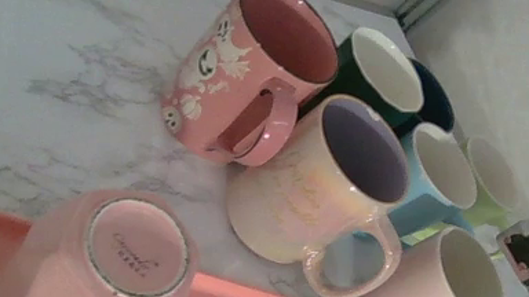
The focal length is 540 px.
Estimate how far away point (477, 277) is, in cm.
44.2
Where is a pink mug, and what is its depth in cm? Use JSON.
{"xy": [234, 66], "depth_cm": 35.3}
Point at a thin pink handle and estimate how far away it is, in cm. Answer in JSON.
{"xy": [379, 227], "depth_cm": 36.9}
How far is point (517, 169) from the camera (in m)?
0.766
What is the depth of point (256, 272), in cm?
41.5
